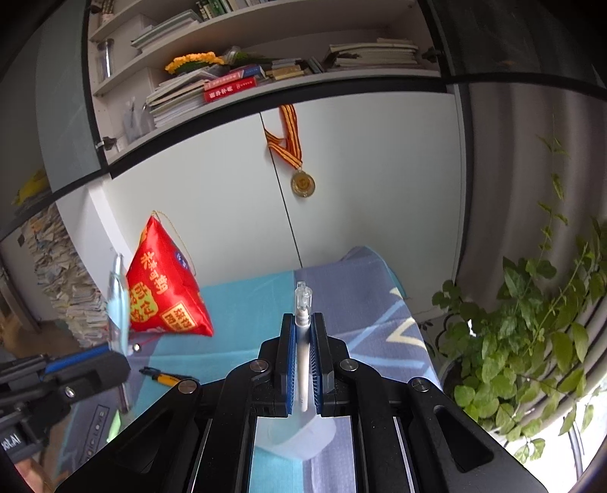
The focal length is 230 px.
(1) Give me the range from the camera to the point at 346,188.
(A) 159 millimetres
(B) 300 millimetres
(C) 565 millimetres
Solution: (C) 565 millimetres
(2) Tell me how far into the scene the point at 200,236 sits, measured from the camera.
(A) 3509 millimetres
(B) 1107 millimetres
(C) 622 millimetres
(D) 1971 millimetres
Solution: (C) 622 millimetres
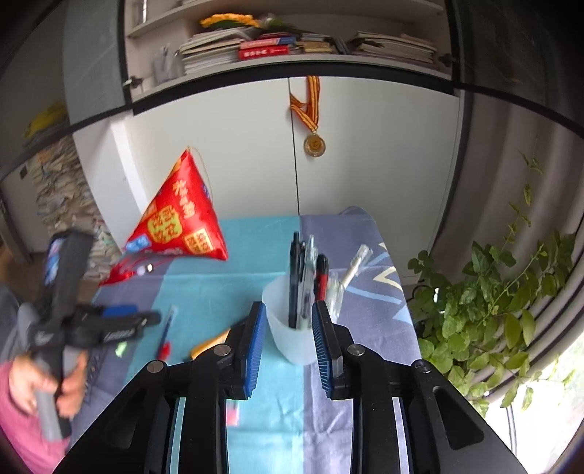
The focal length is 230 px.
(3) Give me the range from the camera to the point at 276,355.
(A) 260 millimetres
(B) 136 millimetres
(C) 71 millimetres
Solution: (A) 260 millimetres
(4) Tell me how far into the scene the point at 209,89 sits, measured from the camera.
(A) 481 millimetres
(B) 864 millimetres
(C) 149 millimetres
(D) 267 millimetres
Solution: (A) 481 millimetres
